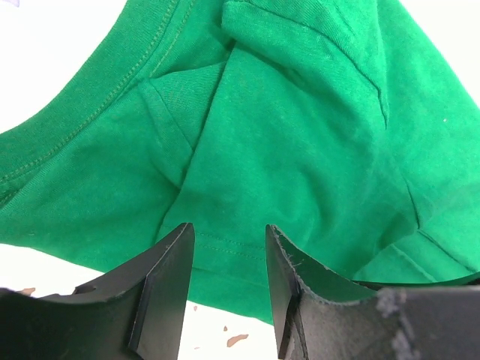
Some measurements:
| forward reach from the jaw tips to the green shirt at pixel (285, 135) (inches) | 2.1 |
| side shift to align with the green shirt at pixel (285, 135) (inches) | 1.3 right |
